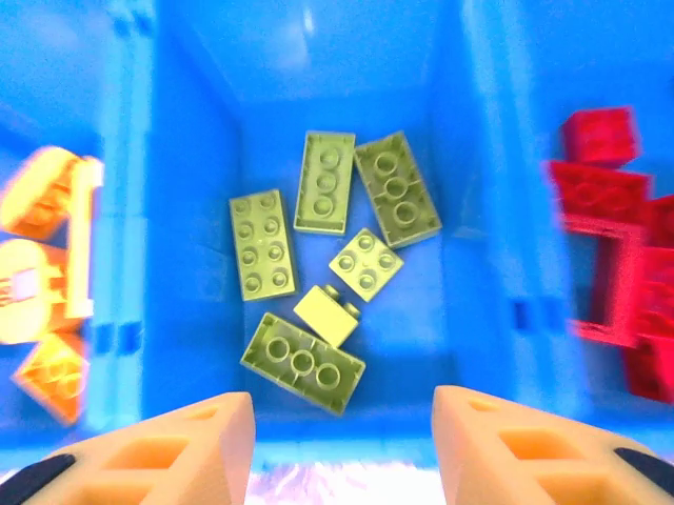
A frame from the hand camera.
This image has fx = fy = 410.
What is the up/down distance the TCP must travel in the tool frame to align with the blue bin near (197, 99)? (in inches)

up 2.1 inches

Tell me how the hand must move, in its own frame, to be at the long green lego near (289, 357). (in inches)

left 1.1 inches, down 3.2 inches and forward 4.6 inches

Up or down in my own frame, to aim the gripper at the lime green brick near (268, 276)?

down

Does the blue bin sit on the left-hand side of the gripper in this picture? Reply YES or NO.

YES

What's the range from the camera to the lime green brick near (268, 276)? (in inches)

about 9.6 inches

